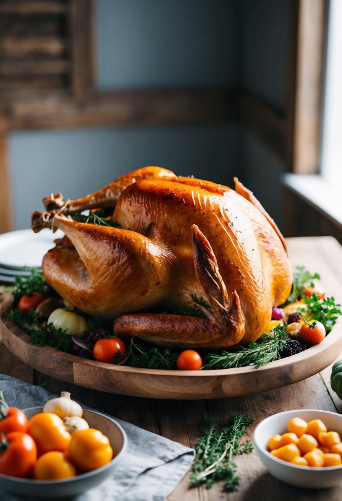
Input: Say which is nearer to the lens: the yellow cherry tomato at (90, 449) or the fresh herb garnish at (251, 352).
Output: the yellow cherry tomato
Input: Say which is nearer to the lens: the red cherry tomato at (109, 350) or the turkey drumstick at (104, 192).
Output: the red cherry tomato
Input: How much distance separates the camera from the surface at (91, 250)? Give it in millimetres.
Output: around 1297 millimetres
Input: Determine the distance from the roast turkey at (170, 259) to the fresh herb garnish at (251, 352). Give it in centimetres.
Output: around 17.9 centimetres
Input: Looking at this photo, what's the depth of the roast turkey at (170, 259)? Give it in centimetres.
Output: around 126.6 centimetres
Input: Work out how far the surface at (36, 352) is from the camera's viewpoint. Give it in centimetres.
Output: around 124.6 centimetres
